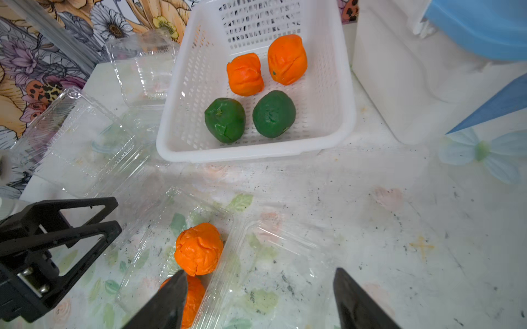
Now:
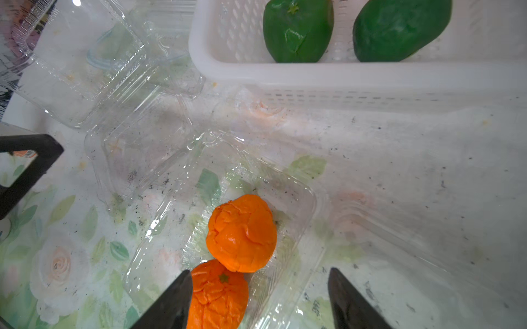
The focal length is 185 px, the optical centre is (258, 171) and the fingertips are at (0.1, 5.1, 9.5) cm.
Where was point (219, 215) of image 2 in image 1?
[183, 235]
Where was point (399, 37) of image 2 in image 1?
[269, 124]
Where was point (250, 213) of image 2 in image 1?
[203, 231]
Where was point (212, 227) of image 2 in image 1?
[178, 243]
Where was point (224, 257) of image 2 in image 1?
[186, 262]
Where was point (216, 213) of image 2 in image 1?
[181, 235]
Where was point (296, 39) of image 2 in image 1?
[221, 128]
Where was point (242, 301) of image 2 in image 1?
[197, 296]
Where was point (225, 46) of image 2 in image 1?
[179, 139]
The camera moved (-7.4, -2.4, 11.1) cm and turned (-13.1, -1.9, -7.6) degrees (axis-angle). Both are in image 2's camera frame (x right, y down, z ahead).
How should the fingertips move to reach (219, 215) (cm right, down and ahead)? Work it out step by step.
In image 1: (183, 235)
Lens distortion: small
Without the rotation = (183, 235) rotated by (13.1, 1.9, 7.6) degrees = (189, 181)
Disparity in y = 181 - 215 = -34 px
Pixels from centre = 181 - 171 = 10 px
Depth = (focal length · move down - pixels from centre · move ahead) / disparity = (185 · (-2.4) - 10 · 11.1) / (-34) = (-444 - 111) / (-34) = -555 / (-34) = 16.3 cm
Right of the camera ≈ -3.4 cm
Down from the camera ≈ 3.6 cm
Offset = (right, down, depth) - fingertips = (-3.4, 3.6, 16.3) - (0.1, 5.1, 9.5) = (-3.5, -1.5, 6.8) cm
Would the fingertips close on that exact spot? no
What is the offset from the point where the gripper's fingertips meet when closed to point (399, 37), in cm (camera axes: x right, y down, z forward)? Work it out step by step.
In image 1: (269, 124)
Lens distortion: small
Without the rotation = (269, 124) rotated by (13.1, 1.9, 7.6) degrees = (286, 78)
Disparity in x = 286 - 399 = -113 px
Pixels from centre = 286 - 258 = 28 px
Depth = (focal length · move right - pixels from centre · move ahead) / disparity = (185 · (-7.4) - 28 · 11.1) / (-113) = (-1369 - 310.8) / (-113) = -1679.8 / (-113) = 14.9 cm
Right of the camera ≈ 11.4 cm
Down from the camera ≈ -10.1 cm
Offset = (right, down, depth) - fingertips = (11.4, -10.1, 14.9) - (0.1, 5.1, 9.5) = (11.3, -15.2, 5.4) cm
Would the fingertips close on that exact spot? no
